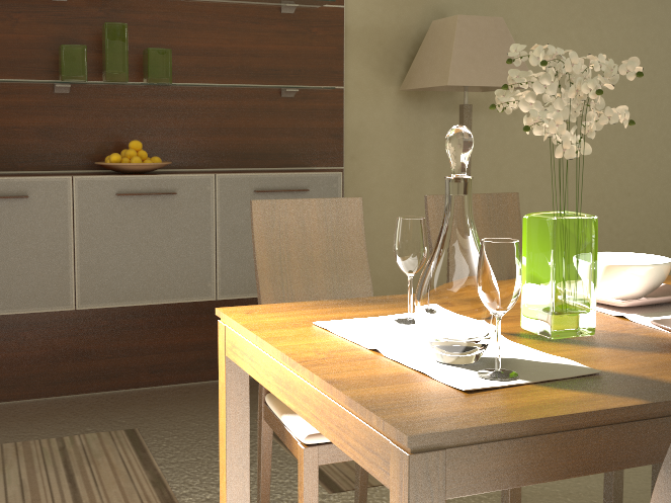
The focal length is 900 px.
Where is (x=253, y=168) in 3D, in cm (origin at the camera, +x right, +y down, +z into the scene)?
(-40, -41, 438)

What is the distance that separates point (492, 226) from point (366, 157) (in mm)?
1810

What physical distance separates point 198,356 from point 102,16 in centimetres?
167

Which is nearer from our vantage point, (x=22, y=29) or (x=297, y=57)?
(x=22, y=29)

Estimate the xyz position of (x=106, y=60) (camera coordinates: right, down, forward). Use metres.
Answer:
(-0.99, -0.83, 3.85)

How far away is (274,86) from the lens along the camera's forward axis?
4.11 metres

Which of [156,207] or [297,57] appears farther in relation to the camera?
[297,57]

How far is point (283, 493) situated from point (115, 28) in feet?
6.88

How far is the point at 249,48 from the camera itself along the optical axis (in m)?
4.30

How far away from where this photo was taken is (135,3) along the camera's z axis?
4068mm

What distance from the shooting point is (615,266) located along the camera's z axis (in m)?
2.14

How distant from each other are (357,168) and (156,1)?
4.31 ft

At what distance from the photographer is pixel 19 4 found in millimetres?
3876

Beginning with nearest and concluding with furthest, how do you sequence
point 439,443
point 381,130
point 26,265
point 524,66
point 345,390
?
point 439,443
point 345,390
point 26,265
point 524,66
point 381,130

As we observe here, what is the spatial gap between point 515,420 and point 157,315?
3.16 metres

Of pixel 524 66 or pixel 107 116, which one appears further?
pixel 524 66

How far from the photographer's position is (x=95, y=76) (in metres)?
4.04

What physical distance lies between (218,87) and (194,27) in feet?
1.11

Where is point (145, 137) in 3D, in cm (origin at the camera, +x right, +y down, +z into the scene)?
(-89, -54, 416)

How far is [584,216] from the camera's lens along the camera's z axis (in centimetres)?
184

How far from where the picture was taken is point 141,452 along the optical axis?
3431 mm

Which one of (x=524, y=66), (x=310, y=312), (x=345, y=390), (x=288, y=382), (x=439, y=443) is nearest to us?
(x=439, y=443)

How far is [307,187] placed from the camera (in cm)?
414
